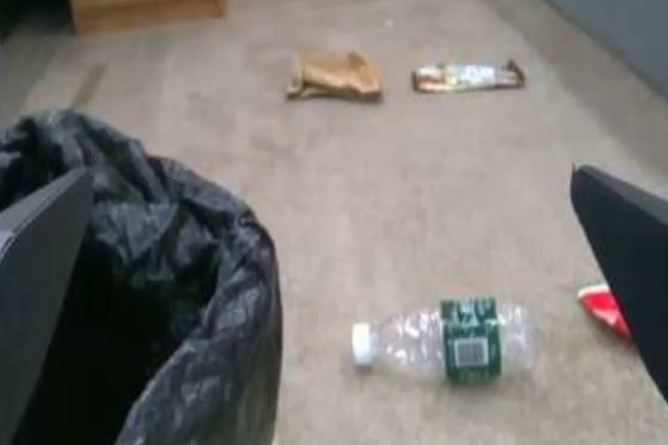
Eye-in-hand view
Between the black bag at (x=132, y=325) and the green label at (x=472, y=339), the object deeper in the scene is the green label.
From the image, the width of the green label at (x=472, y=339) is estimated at 2.1 inches.
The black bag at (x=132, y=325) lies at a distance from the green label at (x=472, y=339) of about 13.8 inches.
